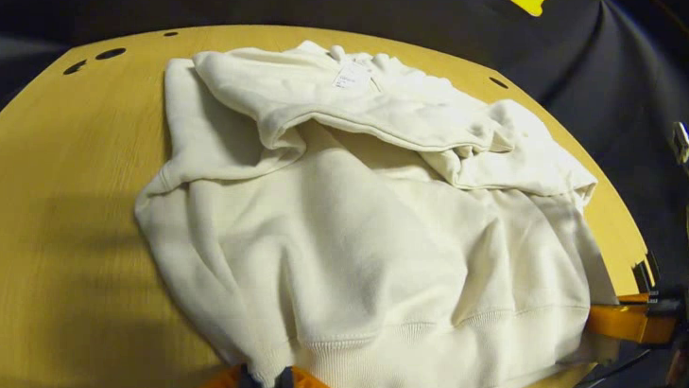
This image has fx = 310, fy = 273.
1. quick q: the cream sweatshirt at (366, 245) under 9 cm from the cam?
no
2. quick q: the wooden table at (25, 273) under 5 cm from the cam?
no
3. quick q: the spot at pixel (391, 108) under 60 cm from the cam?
yes
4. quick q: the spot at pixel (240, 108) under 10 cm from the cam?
no
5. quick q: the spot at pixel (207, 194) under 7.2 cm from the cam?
no
